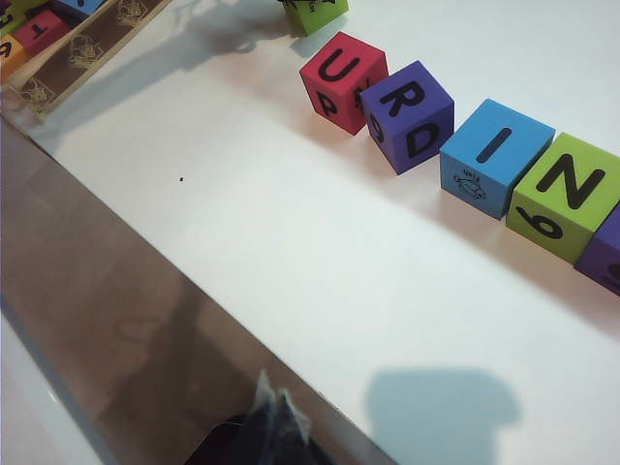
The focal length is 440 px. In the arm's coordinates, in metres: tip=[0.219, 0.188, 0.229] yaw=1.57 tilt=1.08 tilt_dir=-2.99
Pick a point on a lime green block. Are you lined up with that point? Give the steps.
Lime green block: at (565, 198)
Where the gripper would land if lowered straight down: (391, 452)
Error right in the picture: about 0.115 m
Error up in the picture: about 0.131 m
Picture right, in the arm's axes = (cos(yaw), sin(yaw)) = (cos(1.57), sin(1.57)) = (0.001, 1.000)
Picture up, in the arm's axes = (-sin(yaw), cos(yaw)) = (-1.000, 0.001)
Move = error right * picture right + error up * picture up = 0.115 * (0.001, 1.000) + 0.131 * (-1.000, 0.001) = (-0.131, 0.115) m
New position = tip + move = (0.219, 0.188) + (-0.131, 0.115) = (0.088, 0.303) m
Length of the move = sqrt((-0.131)^2 + 0.115^2) = 0.174 m
Lined up (within 0.02 m)? 0.174 >= 0.02, so no
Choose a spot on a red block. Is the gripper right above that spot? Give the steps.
Red block: at (347, 65)
Where the gripper would land if lowered straight down: (391, 452)
Error right in the picture: about -0.010 m
Error up in the picture: about 0.272 m
Picture right, in the arm's axes = (cos(yaw), sin(yaw)) = (cos(1.57), sin(1.57)) = (0.001, 1.000)
Picture up, in the arm's axes = (-sin(yaw), cos(yaw)) = (-1.000, 0.001)
Move = error right * picture right + error up * picture up = -0.010 * (0.001, 1.000) + 0.272 * (-1.000, 0.001) = (-0.272, -0.010) m
New position = tip + move = (0.219, 0.188) + (-0.272, -0.010) = (-0.053, 0.178) m
Length of the move = sqrt((-0.272)^2 + (-0.010)^2) = 0.272 m
Lined up (within 0.02 m)? 0.272 >= 0.02, so no
